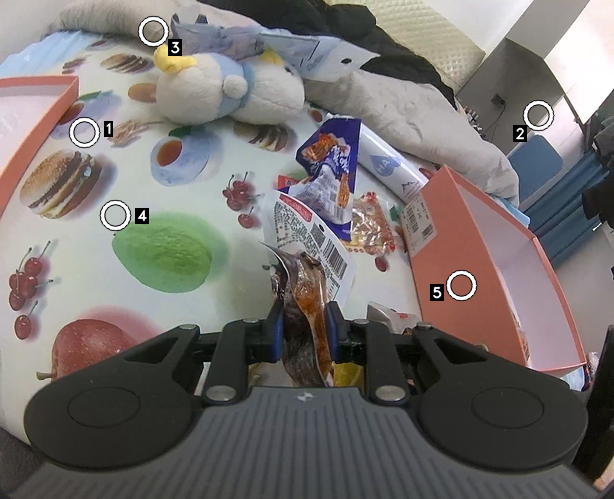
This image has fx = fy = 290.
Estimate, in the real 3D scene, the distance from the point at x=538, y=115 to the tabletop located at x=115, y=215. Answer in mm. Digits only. 2309
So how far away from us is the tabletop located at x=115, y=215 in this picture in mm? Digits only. 223
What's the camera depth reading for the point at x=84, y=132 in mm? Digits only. 252
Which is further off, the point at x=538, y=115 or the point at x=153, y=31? point at x=538, y=115
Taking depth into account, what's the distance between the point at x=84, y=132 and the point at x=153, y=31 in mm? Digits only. 308
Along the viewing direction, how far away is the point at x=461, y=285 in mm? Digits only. 292
